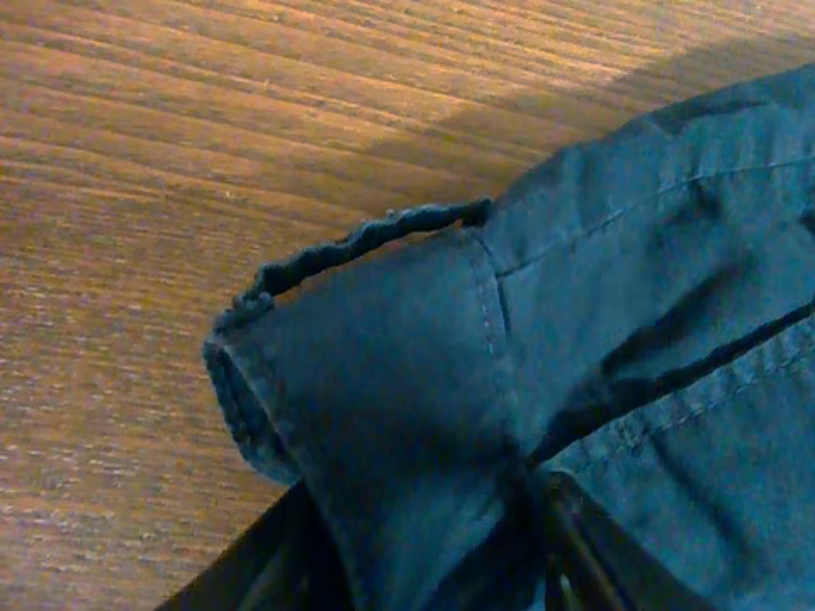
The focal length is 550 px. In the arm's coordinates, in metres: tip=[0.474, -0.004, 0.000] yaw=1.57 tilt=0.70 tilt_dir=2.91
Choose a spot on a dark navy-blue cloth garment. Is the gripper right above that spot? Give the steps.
Dark navy-blue cloth garment: at (678, 330)
Going straight down, the gripper lands at: (434, 501)
Offset right in the image ≈ 0.047 m
Offset up in the image ≈ 0.031 m
Image right, in the arm's axes = (cos(yaw), sin(yaw)) = (cos(1.57), sin(1.57)) = (0.001, 1.000)
Image up, in the arm's axes = (-sin(yaw), cos(yaw)) = (-1.000, 0.001)
Move = offset right * image right + offset up * image up = 0.047 * (0.001, 1.000) + 0.031 * (-1.000, 0.001) = (-0.031, 0.047) m
Target = tip + move = (0.474, -0.004) + (-0.031, 0.047) = (0.443, 0.043) m
Distance to move = sqrt((-0.031)^2 + 0.047^2) = 0.056 m
Lined up (within 0.02 m)? 0.056 >= 0.02, so no
